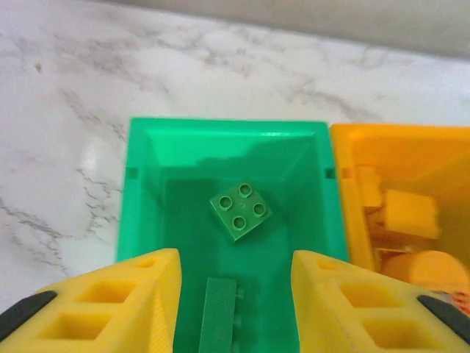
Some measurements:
Q: If you slide a sheet of paper up over the printed photo from its bottom edge, which of the long green brick at (219, 316) or the square green brick at (241, 209) gets hidden first?
A: the long green brick
Q: In a NumPy image array indexed as img[row, col] with row 0 at the top, is the row index of the square green brick at (241, 209) larger than that of the long green brick at (219, 316)?
A: no
